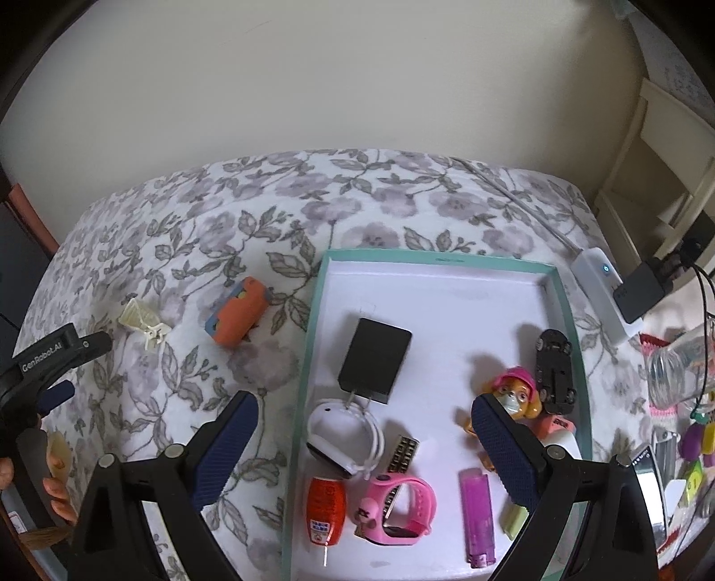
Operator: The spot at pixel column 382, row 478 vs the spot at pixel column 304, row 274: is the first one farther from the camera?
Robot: No.
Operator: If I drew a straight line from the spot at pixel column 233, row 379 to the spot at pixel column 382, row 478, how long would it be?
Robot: Straight line: 0.156 m.
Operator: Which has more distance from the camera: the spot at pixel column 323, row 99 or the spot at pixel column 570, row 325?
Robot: My answer is the spot at pixel column 323, row 99.
